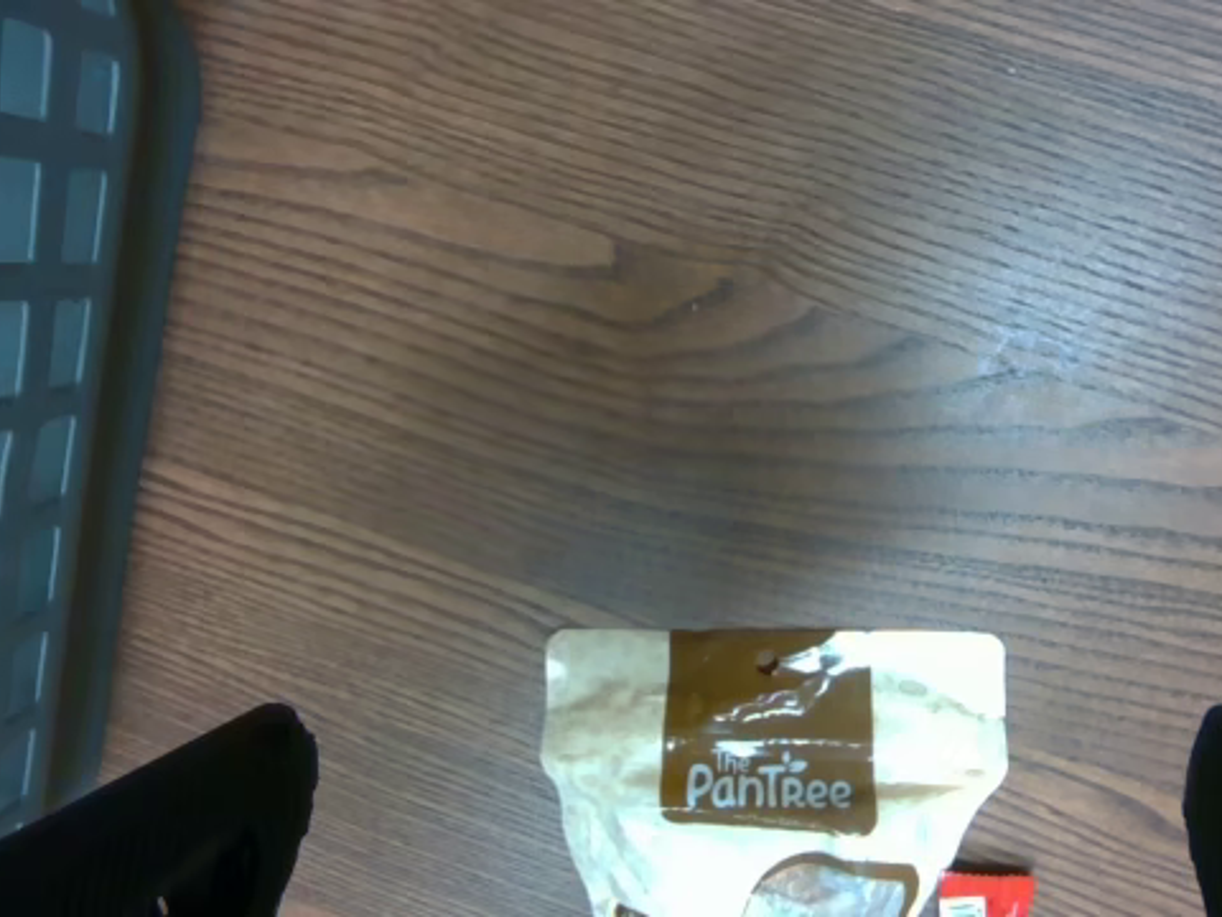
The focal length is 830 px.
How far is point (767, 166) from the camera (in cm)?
25.9
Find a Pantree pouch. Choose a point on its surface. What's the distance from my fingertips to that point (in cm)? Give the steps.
Where the fingertips would meet: at (728, 753), depth ≈ 9.5 cm
Pantree pouch: at (775, 760), depth ≈ 27.1 cm
Forward = object depth - fingertip depth = 27.1 - 9.5 = 17.6 cm
Right of the fingertips ≈ 1.4 cm
Down from the fingertips ≈ 6.4 cm
Straight-line distance = sqrt(forward^2 + right^2 + down^2) = sqrt(17.6^2 + 1.4^2 + 6.4^2) = 18.8 cm
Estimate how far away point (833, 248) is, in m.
0.262
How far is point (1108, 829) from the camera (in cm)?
28.6
